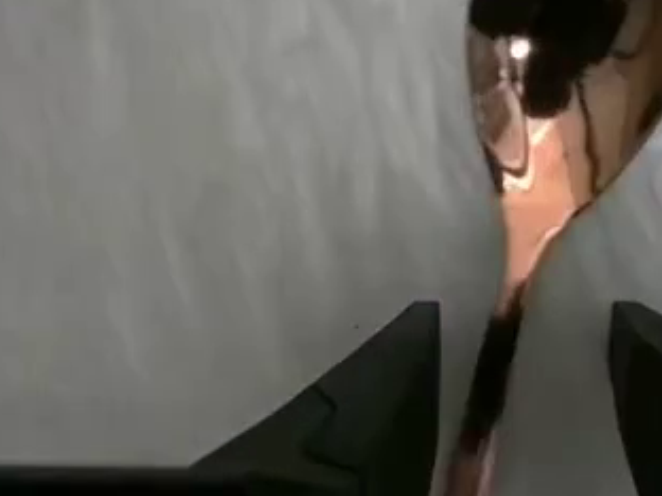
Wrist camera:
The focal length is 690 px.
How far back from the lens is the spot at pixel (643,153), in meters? approx. 0.100 m
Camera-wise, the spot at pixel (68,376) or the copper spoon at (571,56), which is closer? the copper spoon at (571,56)
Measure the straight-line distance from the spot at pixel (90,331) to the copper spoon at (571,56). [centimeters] approx. 10.2 cm
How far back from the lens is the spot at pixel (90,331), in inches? approx. 5.6 in
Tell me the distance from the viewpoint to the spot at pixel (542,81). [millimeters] approx. 96 mm
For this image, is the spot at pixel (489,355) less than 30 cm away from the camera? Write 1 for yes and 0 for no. 1
